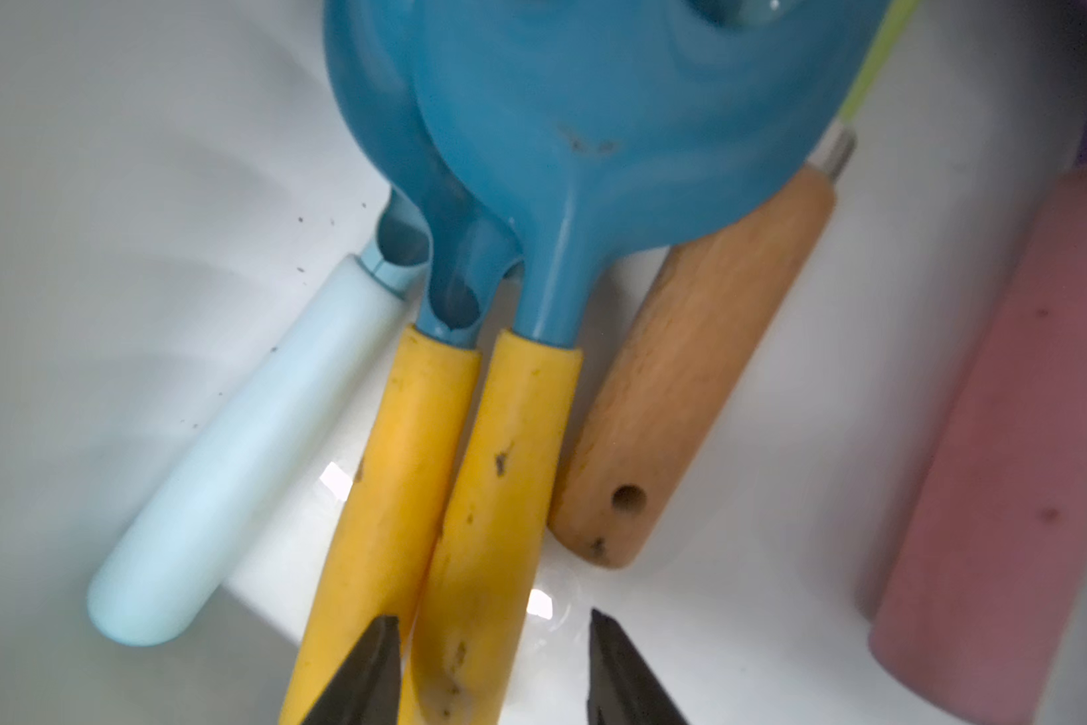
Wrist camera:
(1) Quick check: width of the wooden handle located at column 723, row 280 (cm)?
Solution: 2.2 cm.
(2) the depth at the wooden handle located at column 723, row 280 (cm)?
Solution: 8.4 cm.
